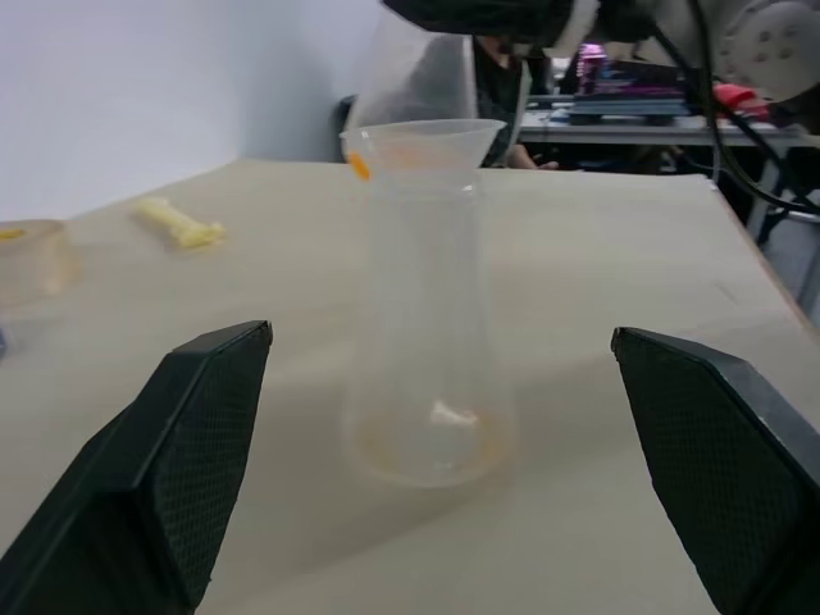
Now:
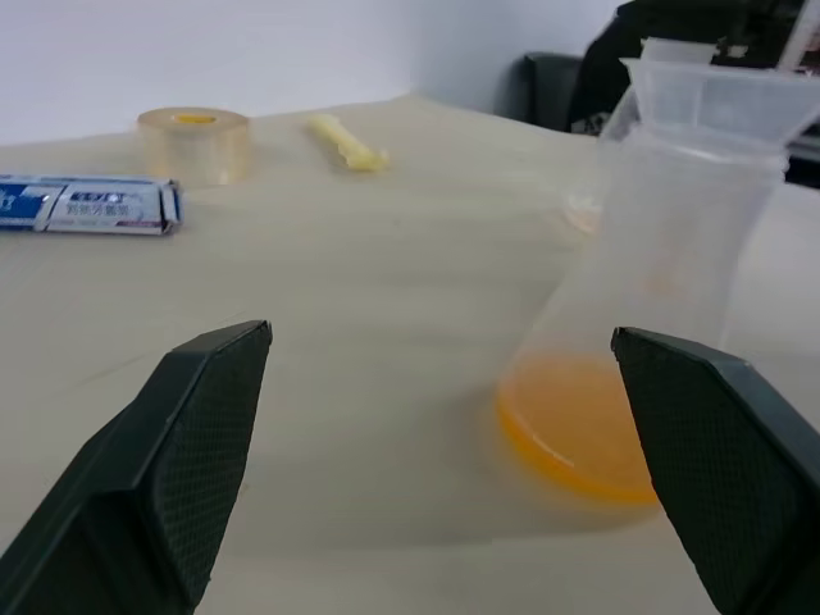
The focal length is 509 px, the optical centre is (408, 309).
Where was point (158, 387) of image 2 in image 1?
on the gripper
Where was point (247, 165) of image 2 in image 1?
[73, 269]
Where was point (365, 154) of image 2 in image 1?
[198, 229]
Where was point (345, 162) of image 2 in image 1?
[178, 241]
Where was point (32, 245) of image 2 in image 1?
out of view
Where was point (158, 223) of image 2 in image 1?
out of view
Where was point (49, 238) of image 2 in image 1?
out of view
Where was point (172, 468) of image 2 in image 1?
on the gripper
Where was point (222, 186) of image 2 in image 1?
[47, 297]
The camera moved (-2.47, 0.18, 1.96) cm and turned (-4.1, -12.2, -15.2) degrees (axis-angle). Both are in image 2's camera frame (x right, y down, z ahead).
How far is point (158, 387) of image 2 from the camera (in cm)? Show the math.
Match in image 1: it moves with the camera, so can't triangulate
Estimated depth ~ 6.8 cm
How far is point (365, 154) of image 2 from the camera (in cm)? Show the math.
Match in image 1: (198, 229)
Lens distortion: small
Without the rotation = (198, 229) rotated by (4.1, 12.2, 15.2) degrees = (344, 161)
Disparity in x = 344 - 365 = -21 px
Pixels from centre = 344 - 408 = -64 px
Depth = (focal length * move right - pixels from centre * move ahead) / disparity = (509 * (-2.47) - (-64) * 1.96) / (-21) = (-1257.23 - (-125.44)) / (-21) = -1131.79 / (-21) = 53.9 cm
